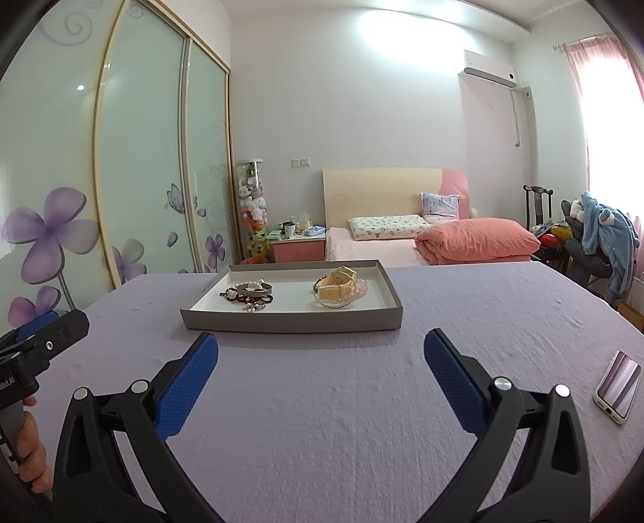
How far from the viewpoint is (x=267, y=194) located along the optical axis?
7.579 ft

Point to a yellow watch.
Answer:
(336, 285)

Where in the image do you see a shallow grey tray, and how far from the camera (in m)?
(290,322), 0.319 m

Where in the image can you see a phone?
[618,386]

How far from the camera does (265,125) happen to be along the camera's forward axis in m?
2.110

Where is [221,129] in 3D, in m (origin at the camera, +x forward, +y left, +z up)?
(1.958, 0.933, 1.238)

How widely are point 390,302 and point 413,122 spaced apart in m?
2.364

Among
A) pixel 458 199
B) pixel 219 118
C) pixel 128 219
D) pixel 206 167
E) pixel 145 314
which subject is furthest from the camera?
pixel 458 199

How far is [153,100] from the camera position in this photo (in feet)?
3.173

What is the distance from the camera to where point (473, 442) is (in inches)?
5.40

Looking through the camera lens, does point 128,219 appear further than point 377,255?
No

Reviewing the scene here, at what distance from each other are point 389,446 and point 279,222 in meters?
2.345

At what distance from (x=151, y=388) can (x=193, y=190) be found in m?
1.772

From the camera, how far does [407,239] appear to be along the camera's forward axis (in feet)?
6.055

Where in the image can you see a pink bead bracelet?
(361, 287)

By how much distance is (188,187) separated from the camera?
56.71 inches

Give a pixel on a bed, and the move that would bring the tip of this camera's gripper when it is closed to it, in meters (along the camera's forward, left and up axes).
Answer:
(402,244), offset (1.608, -0.586, 0.158)

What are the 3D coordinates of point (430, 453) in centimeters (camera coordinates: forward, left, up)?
(14.0, -8.7, -15.4)

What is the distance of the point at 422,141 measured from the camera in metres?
2.121

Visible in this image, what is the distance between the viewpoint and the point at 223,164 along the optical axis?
6.670ft

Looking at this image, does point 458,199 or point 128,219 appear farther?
point 458,199

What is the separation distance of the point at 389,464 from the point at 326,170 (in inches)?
89.75
